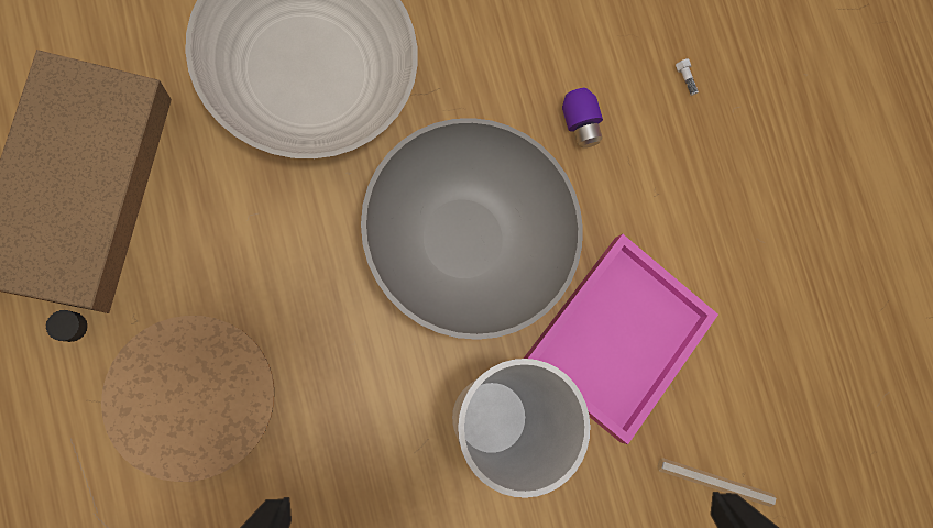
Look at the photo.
how much do we shift the wrist sideways to center the fingers on the cap at pixel (66, 326)
A rough figure will do. 22 centimetres to the left.
How far away is the bowl at pixel (471, 228) from the hand's fingertips? A rough figure will do. 31 centimetres.
how should the end effector move to reach the plug at pixel (583, 117), relative to itself
A rough figure will do. 7 centimetres to the right; 5 centimetres up; 33 centimetres forward.
Determine the lateral and vertical displacement of the end effector required to align it with the spot at pixel (300, 190) in the gripper's frame. A rough figure will do. 10 centimetres to the left; 1 centimetre up.
What's the left-right and up-down distance between where the gripper is pointing and the box at pixel (75, 178)? A rough figure will do. 22 centimetres to the left; 3 centimetres up.
wrist cam says up or down from the tool axis for the bowl at pixel (303, 70)? Up.
how far left or right do the fingers have to go to be in line with the bowl at pixel (303, 70)
A rough figure will do. 10 centimetres to the left.
Give the along-axis distance from the fingertip plane to the tray at pixel (624, 337). A rough figure will do. 30 centimetres.
